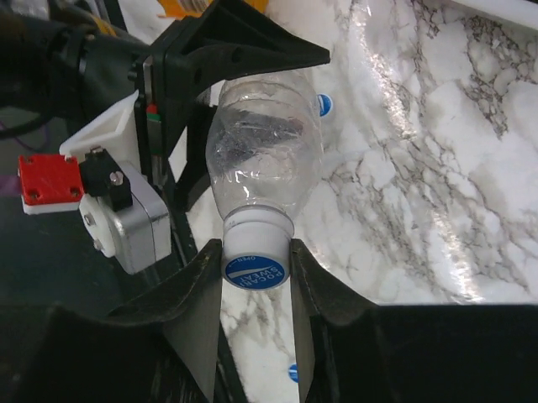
### In this frame rotated by 180 degrees, is the marble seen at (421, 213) to the left or right of the bottle seen at (264, 150)?
A: right
B: left
B

### Is the x-value of the bottle seen at (264, 150) larger than that of the marble in the image?
A: no
B: yes
A

